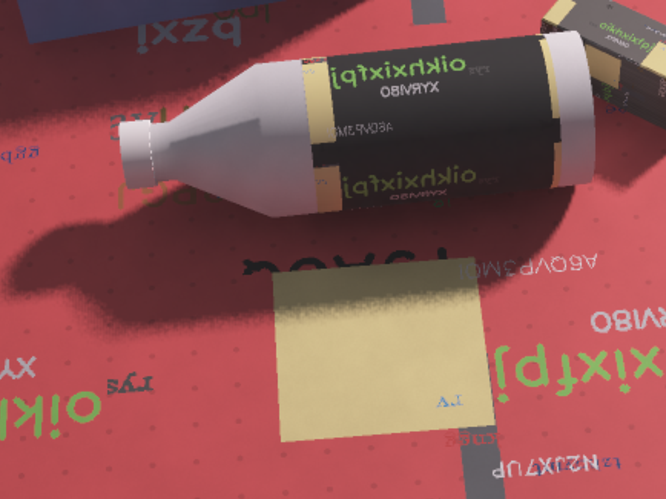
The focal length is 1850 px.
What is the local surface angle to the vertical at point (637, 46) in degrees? 90 degrees
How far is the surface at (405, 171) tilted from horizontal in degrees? 75 degrees
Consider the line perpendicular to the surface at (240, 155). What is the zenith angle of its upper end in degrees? 56 degrees
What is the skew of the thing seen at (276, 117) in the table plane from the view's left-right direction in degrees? 5 degrees
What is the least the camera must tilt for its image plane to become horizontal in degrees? 37 degrees
